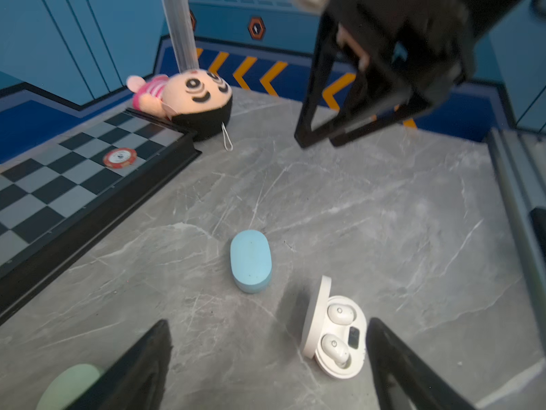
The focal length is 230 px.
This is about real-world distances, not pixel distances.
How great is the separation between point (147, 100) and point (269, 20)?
0.324 m

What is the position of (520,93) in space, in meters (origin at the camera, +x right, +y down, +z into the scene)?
(0.430, -0.181, 0.403)

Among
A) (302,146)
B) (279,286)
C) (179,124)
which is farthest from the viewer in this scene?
(179,124)

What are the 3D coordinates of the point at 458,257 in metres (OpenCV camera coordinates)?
(0.209, 0.055, 0.264)

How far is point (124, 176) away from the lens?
0.284 meters

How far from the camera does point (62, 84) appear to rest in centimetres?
41.8

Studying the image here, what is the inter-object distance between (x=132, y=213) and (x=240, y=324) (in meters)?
0.194

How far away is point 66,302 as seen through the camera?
0.220m

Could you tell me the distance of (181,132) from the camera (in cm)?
35.0

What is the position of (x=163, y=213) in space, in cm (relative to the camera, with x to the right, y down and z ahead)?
(-14.3, 0.9, 29.6)

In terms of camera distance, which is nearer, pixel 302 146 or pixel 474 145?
pixel 302 146

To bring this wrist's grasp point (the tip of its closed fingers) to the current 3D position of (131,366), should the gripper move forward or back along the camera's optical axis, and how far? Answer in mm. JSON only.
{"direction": "back", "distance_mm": 28}

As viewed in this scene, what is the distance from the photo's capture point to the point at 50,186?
10.58 inches

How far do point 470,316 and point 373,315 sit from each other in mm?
92

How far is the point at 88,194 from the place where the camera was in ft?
0.859

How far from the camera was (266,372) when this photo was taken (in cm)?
19.0

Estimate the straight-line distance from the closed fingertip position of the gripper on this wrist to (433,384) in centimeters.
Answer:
5.6

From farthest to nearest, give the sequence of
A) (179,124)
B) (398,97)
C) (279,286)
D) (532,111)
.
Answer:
(532,111) → (179,124) → (279,286) → (398,97)

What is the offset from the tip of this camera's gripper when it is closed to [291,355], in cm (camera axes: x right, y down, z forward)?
(1.8, 7.1, 10.4)

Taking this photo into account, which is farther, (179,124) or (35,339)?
(179,124)

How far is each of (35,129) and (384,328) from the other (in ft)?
1.932

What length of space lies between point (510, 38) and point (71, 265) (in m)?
0.683

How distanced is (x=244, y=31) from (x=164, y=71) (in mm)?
238

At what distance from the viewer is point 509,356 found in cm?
20.4

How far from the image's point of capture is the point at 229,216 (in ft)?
0.965

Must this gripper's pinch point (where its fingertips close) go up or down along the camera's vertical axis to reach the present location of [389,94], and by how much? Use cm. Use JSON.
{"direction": "up", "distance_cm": 10.3}

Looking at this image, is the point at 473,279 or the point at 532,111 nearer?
the point at 473,279
